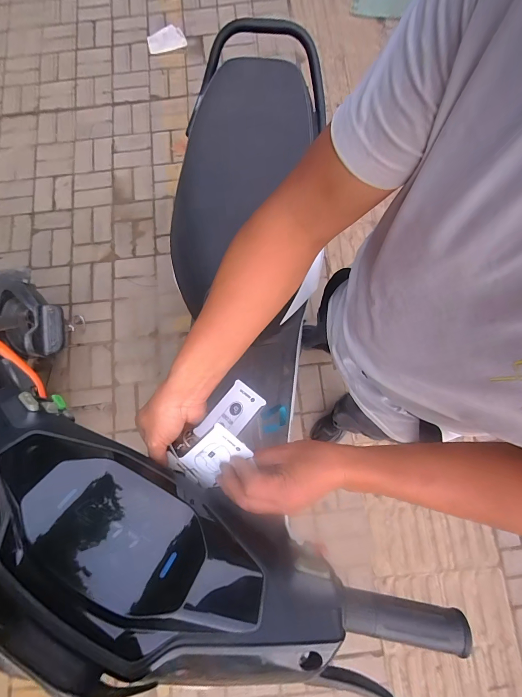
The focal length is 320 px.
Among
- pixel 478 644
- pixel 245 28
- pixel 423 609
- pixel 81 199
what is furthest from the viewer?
pixel 81 199

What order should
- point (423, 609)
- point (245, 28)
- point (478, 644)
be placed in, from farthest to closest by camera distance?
point (478, 644), point (245, 28), point (423, 609)

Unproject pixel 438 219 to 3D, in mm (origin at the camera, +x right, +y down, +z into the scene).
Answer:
(136, -99, 246)

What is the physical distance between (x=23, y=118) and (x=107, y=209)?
66.9 cm

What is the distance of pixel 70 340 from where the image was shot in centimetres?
142.7

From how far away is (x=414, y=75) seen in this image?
0.703ft

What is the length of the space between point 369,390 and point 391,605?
0.28 m

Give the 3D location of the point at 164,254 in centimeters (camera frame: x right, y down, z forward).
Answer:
(-45.4, -44.1, 150.8)

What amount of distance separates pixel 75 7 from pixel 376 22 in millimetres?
1563

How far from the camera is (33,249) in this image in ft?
4.89

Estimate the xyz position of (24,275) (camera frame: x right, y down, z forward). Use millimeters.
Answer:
(-887, -274, 1208)

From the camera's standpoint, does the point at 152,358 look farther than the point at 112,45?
No

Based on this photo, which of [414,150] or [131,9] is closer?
[414,150]

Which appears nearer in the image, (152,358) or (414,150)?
(414,150)

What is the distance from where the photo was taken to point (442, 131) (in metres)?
0.22

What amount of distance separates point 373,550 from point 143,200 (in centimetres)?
183.6

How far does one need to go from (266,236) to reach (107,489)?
30.6 centimetres

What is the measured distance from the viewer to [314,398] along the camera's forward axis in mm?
1370

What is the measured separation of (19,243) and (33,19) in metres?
1.22

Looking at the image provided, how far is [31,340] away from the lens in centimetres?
113.0

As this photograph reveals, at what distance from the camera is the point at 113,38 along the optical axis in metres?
1.67

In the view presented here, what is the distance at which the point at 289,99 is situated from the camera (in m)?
0.72

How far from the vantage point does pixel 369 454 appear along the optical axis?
1.172 ft
